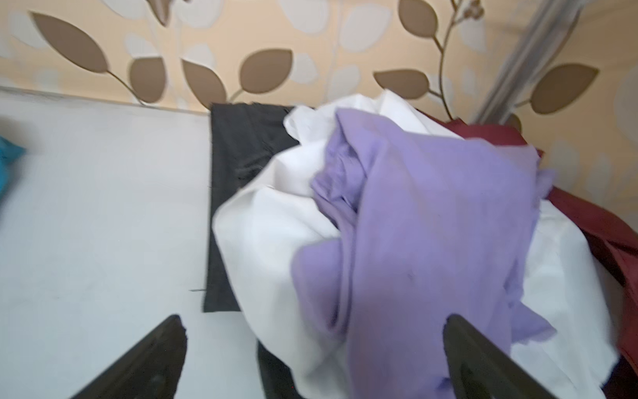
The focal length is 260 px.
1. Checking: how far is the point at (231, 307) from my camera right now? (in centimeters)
Roughly 27.5cm
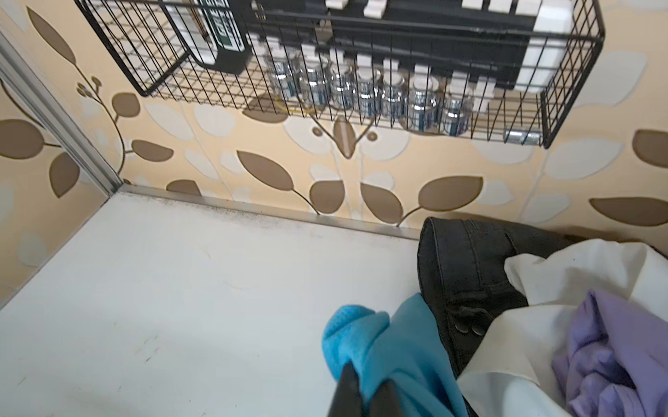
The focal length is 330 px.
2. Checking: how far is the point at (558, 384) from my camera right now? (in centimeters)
Roughly 31.8cm
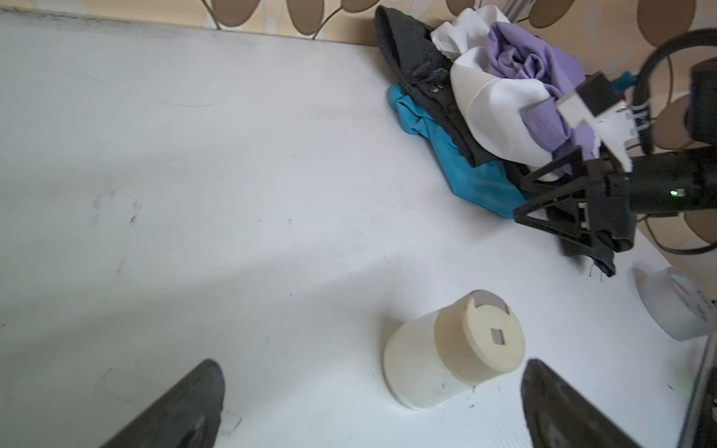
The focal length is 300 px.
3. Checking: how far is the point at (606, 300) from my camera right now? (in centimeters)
Roughly 42.7cm
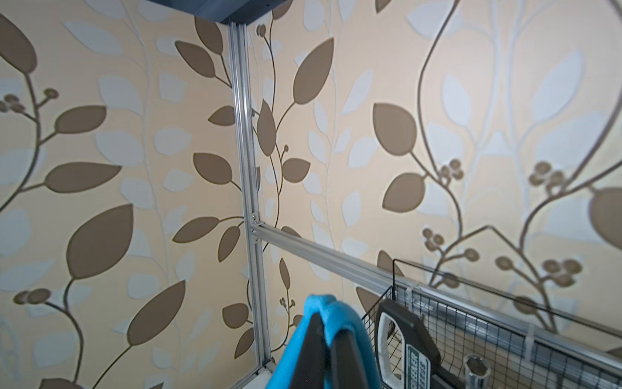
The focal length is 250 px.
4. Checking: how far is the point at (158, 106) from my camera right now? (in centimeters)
Roughly 58.8cm
